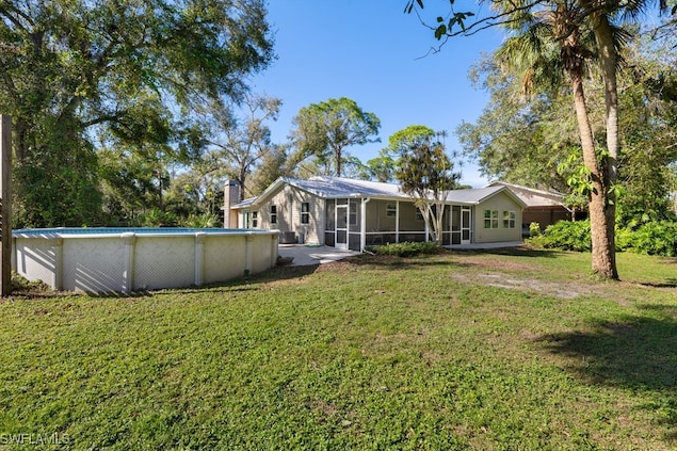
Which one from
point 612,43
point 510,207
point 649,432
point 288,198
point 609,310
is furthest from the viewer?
point 510,207

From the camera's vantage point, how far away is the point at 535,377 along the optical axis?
3.50 metres

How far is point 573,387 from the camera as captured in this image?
3.33m

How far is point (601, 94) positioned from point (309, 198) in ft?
40.5

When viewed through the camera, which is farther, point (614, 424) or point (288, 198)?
point (288, 198)

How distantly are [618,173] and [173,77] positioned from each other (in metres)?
17.6

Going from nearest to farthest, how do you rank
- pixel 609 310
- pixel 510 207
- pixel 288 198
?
pixel 609 310, pixel 288 198, pixel 510 207

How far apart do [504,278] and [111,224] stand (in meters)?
15.5

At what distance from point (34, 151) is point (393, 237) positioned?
14609 mm

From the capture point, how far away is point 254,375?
339 cm

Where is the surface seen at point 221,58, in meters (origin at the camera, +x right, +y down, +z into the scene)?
(-4.53, -6.46, 12.85)

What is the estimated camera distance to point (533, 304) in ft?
20.8

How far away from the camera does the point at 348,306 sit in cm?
593

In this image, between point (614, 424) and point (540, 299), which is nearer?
point (614, 424)

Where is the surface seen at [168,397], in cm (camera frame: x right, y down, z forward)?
(-151, 153, 297)

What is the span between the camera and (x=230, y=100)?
14786mm

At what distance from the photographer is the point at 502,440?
252 cm

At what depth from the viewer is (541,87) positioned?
10380mm

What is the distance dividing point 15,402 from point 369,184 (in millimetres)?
17968

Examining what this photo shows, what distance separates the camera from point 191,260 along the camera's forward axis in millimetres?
7280

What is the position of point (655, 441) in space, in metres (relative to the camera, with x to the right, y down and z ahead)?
(2.42, 1.65, 2.55)

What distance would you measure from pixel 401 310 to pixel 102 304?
5110 mm
